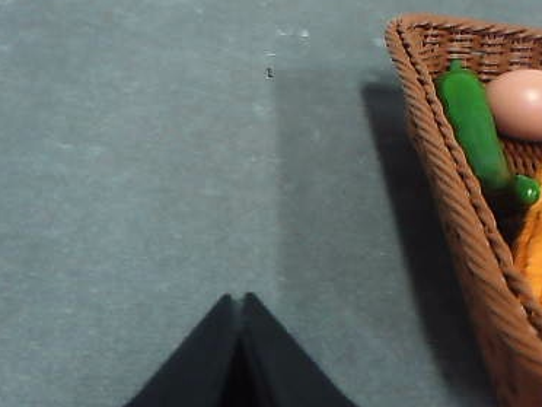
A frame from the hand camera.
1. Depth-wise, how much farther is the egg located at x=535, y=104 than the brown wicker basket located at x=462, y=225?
15.0cm
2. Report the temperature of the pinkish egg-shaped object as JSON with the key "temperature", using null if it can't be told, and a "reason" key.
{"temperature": null, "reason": "Can't tell the temperature from a photo."}
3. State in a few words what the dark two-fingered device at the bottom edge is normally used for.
Gripping and holding objects
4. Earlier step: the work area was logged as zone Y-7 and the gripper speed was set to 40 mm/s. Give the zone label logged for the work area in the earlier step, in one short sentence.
The work area was logged as zone Y-7.
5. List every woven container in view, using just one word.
Basket
